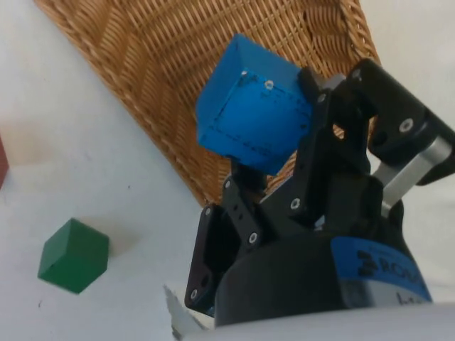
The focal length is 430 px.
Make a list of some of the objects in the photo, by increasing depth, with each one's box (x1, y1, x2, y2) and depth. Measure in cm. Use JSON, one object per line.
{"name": "brown wicker basket", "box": [36, 0, 378, 204], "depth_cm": 36.2}
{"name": "red block", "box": [0, 138, 9, 188], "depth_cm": 40.6}
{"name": "green cube", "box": [38, 219, 109, 293], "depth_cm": 43.7}

